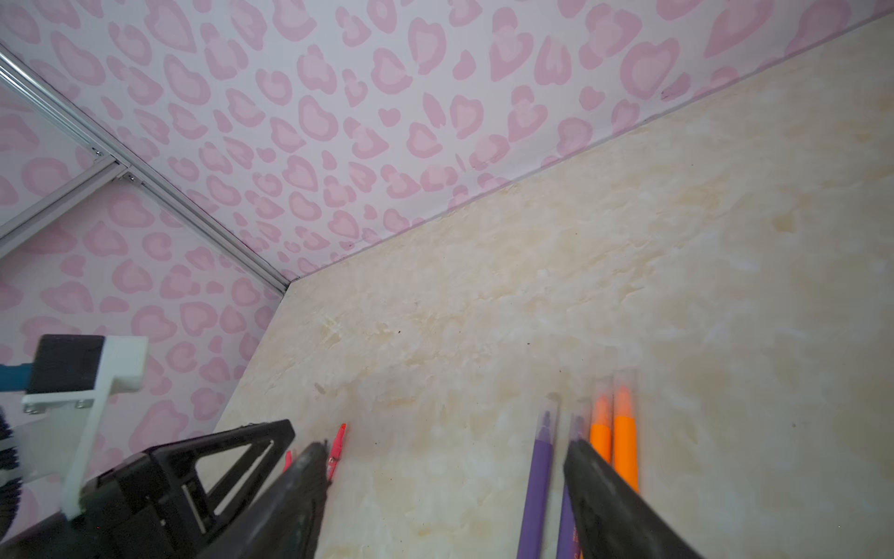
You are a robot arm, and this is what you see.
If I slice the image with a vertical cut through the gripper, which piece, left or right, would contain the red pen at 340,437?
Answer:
left
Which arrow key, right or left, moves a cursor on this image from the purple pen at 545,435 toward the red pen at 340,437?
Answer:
left
